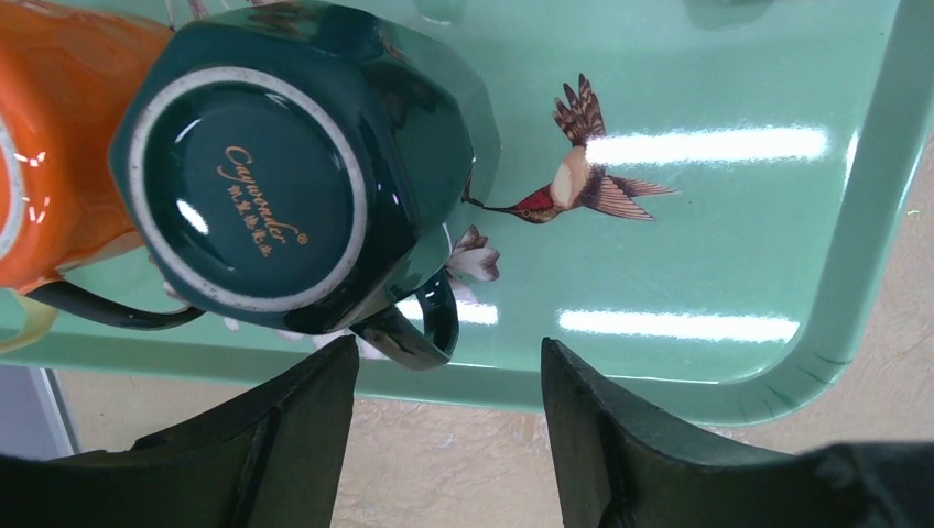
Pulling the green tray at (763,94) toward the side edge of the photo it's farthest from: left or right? left
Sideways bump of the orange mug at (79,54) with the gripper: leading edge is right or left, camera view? left
